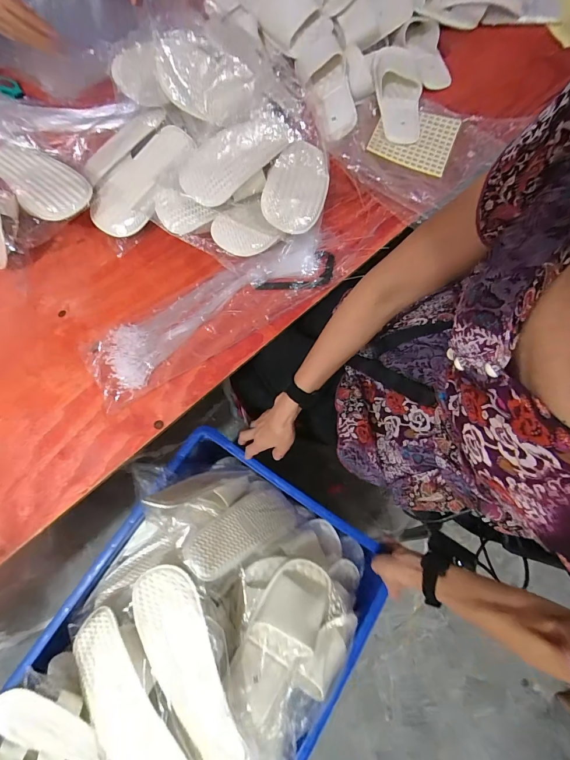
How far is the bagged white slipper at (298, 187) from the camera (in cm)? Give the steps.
Edge pixels: (296, 141), (296, 235)
Actual size across the view ≈ 17.7 cm
Size in pixels = 235 − 141 = 94 px
Focal length ≈ 350 px
Distance from the camera = focal length × actual size ÷ size in pixels = 350 × 17.7 ÷ 94 = 65.9 cm
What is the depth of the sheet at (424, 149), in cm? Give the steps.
Edge pixels: (377, 123), (451, 151)
Actual size across the view ≈ 17.1 cm
Size in pixels = √((451 − 377)² + (151 − 123)²) = 79 px
Distance from the camera = focal length × actual size ÷ size in pixels = 350 × 17.1 ÷ 79 = 75.8 cm
